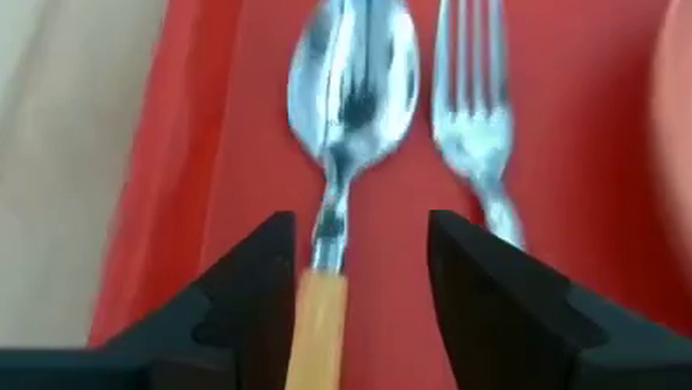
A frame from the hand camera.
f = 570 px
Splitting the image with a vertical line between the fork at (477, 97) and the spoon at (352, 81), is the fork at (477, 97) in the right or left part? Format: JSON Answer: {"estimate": "right"}
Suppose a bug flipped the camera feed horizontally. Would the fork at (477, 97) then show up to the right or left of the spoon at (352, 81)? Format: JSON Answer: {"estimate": "left"}
